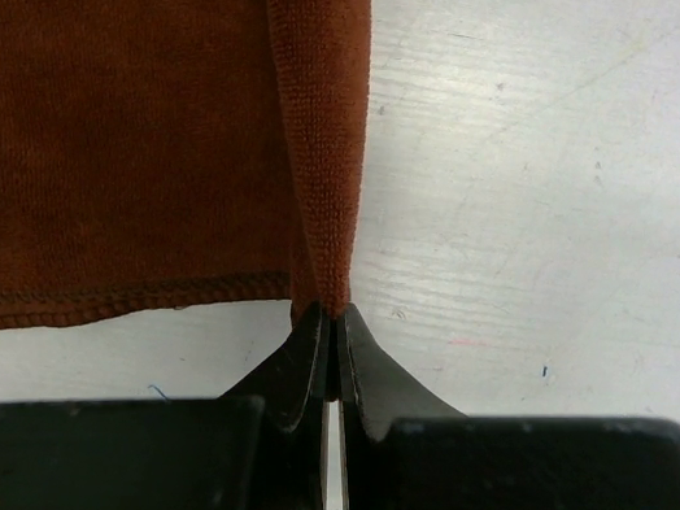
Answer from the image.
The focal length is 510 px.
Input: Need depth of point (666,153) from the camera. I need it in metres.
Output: 0.177 metres
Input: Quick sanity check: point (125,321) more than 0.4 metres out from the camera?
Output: no
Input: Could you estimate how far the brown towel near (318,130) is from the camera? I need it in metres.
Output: 0.143 metres
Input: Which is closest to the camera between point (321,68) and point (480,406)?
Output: point (321,68)
